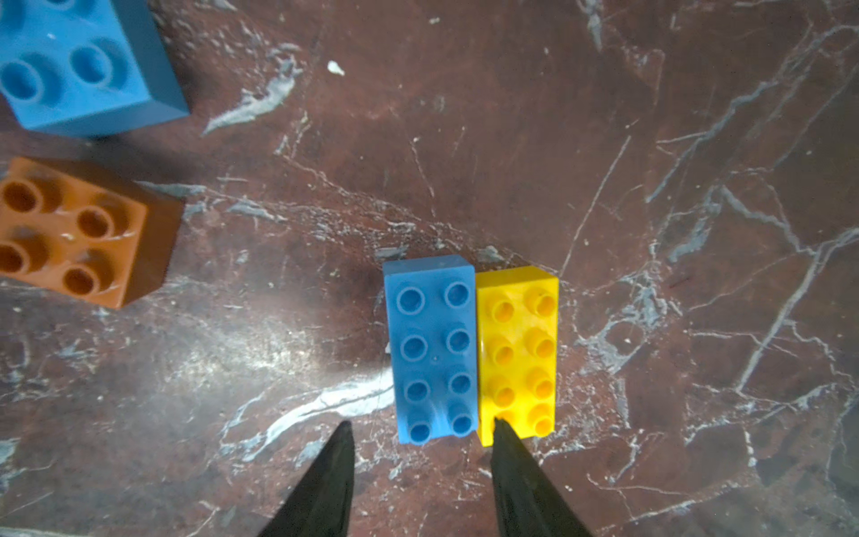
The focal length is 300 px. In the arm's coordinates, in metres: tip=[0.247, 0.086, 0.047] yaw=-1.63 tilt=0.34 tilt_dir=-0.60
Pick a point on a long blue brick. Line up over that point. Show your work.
Long blue brick: at (435, 348)
Going straight down, the gripper lands at: (416, 404)
Gap right in the picture ≈ 0.008 m
Gap up in the picture ≈ 0.019 m
Picture right, in the arm's axes = (cos(yaw), sin(yaw)) = (cos(-1.63), sin(-1.63)) = (-0.059, -0.998)
Picture up, in the arm's axes = (-sin(yaw), cos(yaw)) = (0.998, -0.059)
Move = gap right · picture right + gap up · picture up = 0.008 · (-0.059, -0.998) + 0.019 · (0.998, -0.059) = (0.018, -0.009) m
Goal = tip + move = (0.247, 0.086) + (0.018, -0.009) = (0.265, 0.077) m
Distance to move = √(0.018² + (-0.009)²) = 0.02012 m
Already lined up (within 0.02 m)? 0.02012 ≥ 0.02, so no
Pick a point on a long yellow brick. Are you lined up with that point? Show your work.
Long yellow brick: at (517, 354)
Going straight down, the gripper lands at: (416, 404)
Gap right in the picture ≈ 0.040 m
Gap up in the picture ≈ 0.014 m
Picture right, in the arm's axes = (cos(yaw), sin(yaw)) = (cos(-1.63), sin(-1.63)) = (-0.059, -0.998)
Picture up, in the arm's axes = (-sin(yaw), cos(yaw)) = (0.998, -0.059)
Move = gap right · picture right + gap up · picture up = 0.040 · (-0.059, -0.998) + 0.014 · (0.998, -0.059) = (0.012, -0.041) m
Goal = tip + move = (0.247, 0.086) + (0.012, -0.041) = (0.259, 0.045) m
Distance to move = √(0.012² + (-0.041)²) = 0.043 m
Lined up (within 0.02 m)? 0.043 ≥ 0.02, so no
